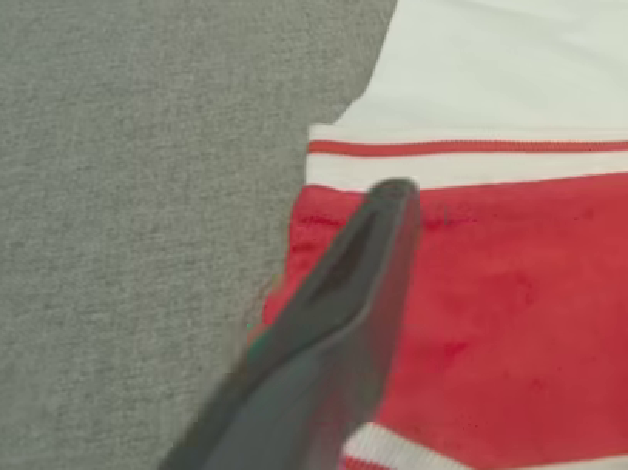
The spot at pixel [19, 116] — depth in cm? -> 23.9 centimetres
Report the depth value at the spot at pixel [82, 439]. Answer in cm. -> 16.7 centimetres
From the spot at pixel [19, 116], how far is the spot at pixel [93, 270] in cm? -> 6.9 centimetres
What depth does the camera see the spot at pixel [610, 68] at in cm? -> 19.8 centimetres
